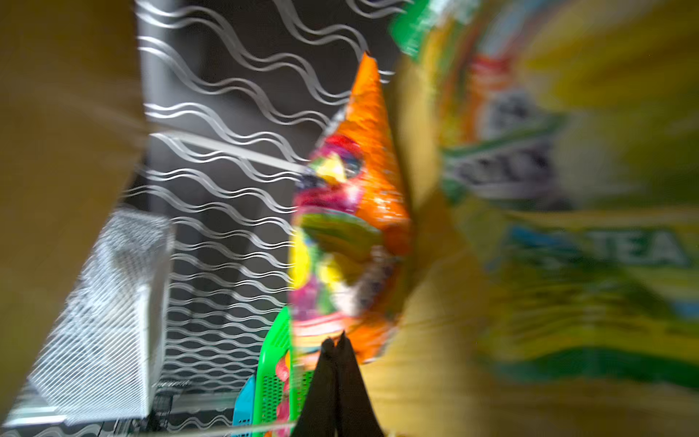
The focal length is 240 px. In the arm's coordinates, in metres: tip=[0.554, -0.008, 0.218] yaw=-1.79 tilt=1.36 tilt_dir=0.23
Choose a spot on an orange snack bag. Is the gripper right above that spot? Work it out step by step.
Orange snack bag: pixel (359, 189)
Going straight down, the gripper lands at: (407, 355)
Gap right in the image ≈ 0.021 m, after correcting for the viewing angle (in raw pixels, the point is left of the landing spot)
Gap up in the image ≈ 0.061 m
Image right, in the arm's axes = (cos(yaw), sin(yaw)) = (cos(-1.79), sin(-1.79)) = (-0.217, -0.976)
Image up, in the arm's axes = (-sin(yaw), cos(yaw)) = (0.976, -0.217)
Move = gap right × image right + gap up × image up = 0.021 × (-0.217, -0.976) + 0.061 × (0.976, -0.217) = (0.055, -0.034) m
New position = tip + move = (0.554, -0.008) + (0.055, -0.034) = (0.609, -0.042) m
Length of the move = √(0.055² + (-0.034)²) = 0.065 m
Lined up (within 0.02 m)? 0.065 ≥ 0.02, so no
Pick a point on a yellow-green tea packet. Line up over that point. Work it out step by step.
Yellow-green tea packet: pixel (567, 246)
Going straight down, the gripper lands at: (407, 355)
Gap right in the image ≈ 0.077 m
Gap up in the image ≈ 0.010 m
Image right, in the arm's axes = (cos(yaw), sin(yaw)) = (cos(-1.79), sin(-1.79)) = (-0.217, -0.976)
Image up, in the arm's axes = (-sin(yaw), cos(yaw)) = (0.976, -0.217)
Move = gap right × image right + gap up × image up = 0.077 × (-0.217, -0.976) + 0.010 × (0.976, -0.217) = (-0.007, -0.077) m
New position = tip + move = (0.554, -0.008) + (-0.007, -0.077) = (0.547, -0.085) m
Length of the move = √((-0.007)² + (-0.077)²) = 0.077 m
Lined up before moving (within 0.02 m)? 0.077 ≥ 0.02, so no
